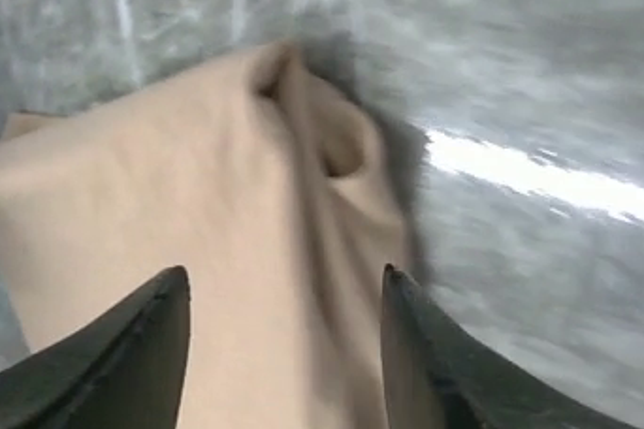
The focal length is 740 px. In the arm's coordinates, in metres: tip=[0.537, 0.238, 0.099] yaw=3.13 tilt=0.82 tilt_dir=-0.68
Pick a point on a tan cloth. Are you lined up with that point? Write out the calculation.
Tan cloth: pixel (238, 172)
Spot straight below the gripper: (471, 175)
Gap right in the picture ~ -0.061 m
Gap up in the picture ~ -0.007 m
Picture right, in the arm's axes = (cos(yaw), sin(yaw)) = (cos(3.13), sin(3.13)) = (-1.000, 0.012)
Picture up, in the arm's axes = (-sin(yaw), cos(yaw)) = (-0.012, -1.000)
Move = gap right * picture right + gap up * picture up = -0.061 * (-1.000, 0.012) + (-0.007) * (-0.012, -1.000) = (0.061, 0.006) m
New position = tip + move = (0.537, 0.238) + (0.061, 0.006) = (0.598, 0.244) m
Length of the move = sqrt(0.061**2 + 0.006**2) = 0.061 m
Lined up (within 0.02 m)? 0.061 >= 0.02, so no
